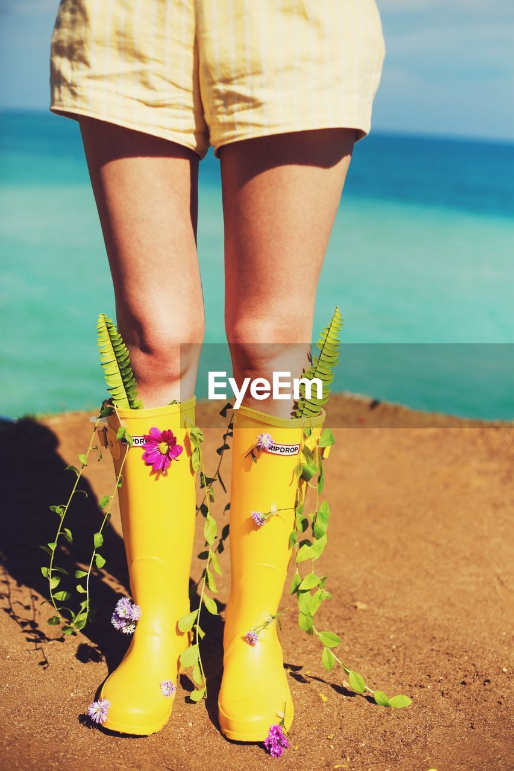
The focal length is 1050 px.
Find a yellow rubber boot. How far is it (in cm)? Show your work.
Position in the image: (258, 573)
Opposite edges: (249, 740), (267, 416)
Size in pixels = sqrt((267 - 249)^2 + (740 - 416)^2) = 324 px
True size: about 37.7 cm
Depth = focal length * true size / size in pixels = 1050 * 37.7 / 324 = 122.2 cm
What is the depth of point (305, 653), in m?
1.380
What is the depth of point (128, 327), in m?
1.202
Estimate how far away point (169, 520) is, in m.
1.227
